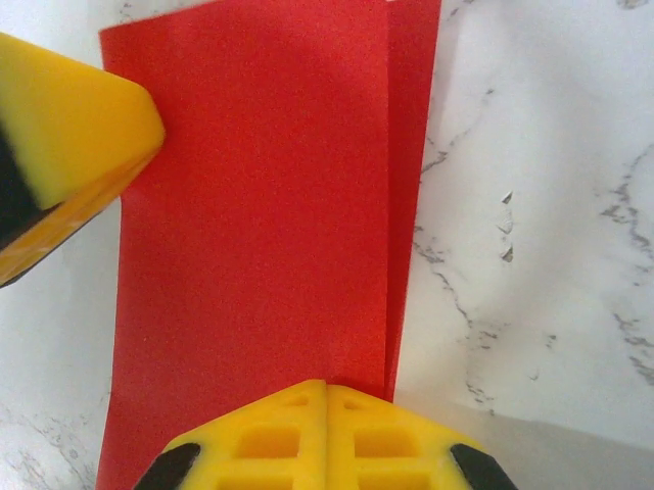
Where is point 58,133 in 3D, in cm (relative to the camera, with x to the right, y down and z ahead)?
(-5.1, -2.2, 7.6)

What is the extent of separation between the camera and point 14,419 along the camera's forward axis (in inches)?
6.27

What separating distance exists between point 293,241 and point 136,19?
8.1 cm

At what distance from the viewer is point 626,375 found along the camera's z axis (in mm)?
59

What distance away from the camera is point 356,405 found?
0.254ft

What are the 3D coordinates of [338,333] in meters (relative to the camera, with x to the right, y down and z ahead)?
(0.002, 0.017, 0.083)

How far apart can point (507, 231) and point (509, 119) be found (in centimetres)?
1.8

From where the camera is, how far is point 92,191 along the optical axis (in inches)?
3.40

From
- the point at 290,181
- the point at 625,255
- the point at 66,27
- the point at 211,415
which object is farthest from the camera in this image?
the point at 66,27

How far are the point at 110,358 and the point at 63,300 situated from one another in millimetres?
31

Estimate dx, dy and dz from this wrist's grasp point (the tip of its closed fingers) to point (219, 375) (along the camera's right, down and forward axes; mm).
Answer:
(-28, -4, 9)

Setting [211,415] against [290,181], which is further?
[211,415]

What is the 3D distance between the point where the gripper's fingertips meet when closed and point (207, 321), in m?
0.036

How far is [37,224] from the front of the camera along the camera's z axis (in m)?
0.076

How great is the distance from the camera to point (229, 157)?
0.092 meters

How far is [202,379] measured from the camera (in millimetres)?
105

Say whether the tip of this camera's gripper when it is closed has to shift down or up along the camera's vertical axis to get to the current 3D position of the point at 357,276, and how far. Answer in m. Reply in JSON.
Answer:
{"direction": "up", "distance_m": 0.031}

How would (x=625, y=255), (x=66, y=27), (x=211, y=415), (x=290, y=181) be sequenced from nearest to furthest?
1. (x=625, y=255)
2. (x=290, y=181)
3. (x=211, y=415)
4. (x=66, y=27)

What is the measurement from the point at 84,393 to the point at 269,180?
0.104m

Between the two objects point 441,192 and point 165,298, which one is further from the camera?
point 165,298

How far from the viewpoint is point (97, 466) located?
13.2 cm

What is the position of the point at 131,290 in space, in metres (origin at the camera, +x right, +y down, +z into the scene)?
(-0.057, 0.012, 0.117)

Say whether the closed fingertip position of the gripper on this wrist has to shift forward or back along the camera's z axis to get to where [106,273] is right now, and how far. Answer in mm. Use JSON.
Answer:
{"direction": "forward", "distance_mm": 30}

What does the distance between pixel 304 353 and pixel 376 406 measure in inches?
0.77

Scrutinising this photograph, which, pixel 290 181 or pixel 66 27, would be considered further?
pixel 66 27

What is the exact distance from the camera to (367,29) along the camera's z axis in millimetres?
73

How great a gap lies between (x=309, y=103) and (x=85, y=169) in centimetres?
4.7
